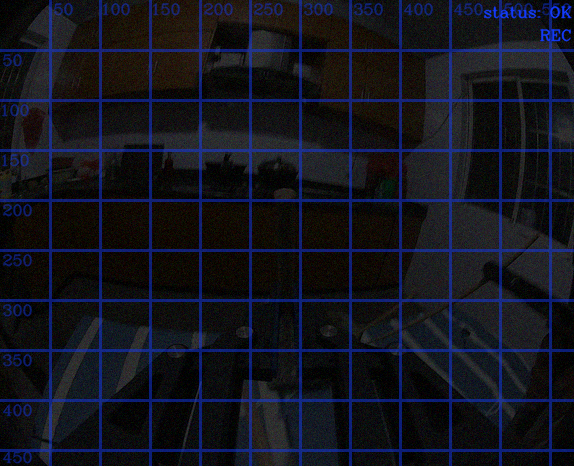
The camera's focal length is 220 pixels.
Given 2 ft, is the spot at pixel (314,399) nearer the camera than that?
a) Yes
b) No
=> a
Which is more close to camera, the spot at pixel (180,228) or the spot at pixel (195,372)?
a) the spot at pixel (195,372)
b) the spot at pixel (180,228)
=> a
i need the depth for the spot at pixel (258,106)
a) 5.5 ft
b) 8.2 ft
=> a
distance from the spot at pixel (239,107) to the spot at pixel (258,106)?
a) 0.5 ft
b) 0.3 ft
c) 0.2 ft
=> a
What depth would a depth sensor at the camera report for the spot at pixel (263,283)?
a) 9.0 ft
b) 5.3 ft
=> b
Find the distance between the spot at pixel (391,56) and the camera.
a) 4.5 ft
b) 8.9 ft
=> a
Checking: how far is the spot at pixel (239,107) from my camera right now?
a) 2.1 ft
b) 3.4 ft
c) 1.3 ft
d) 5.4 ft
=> d
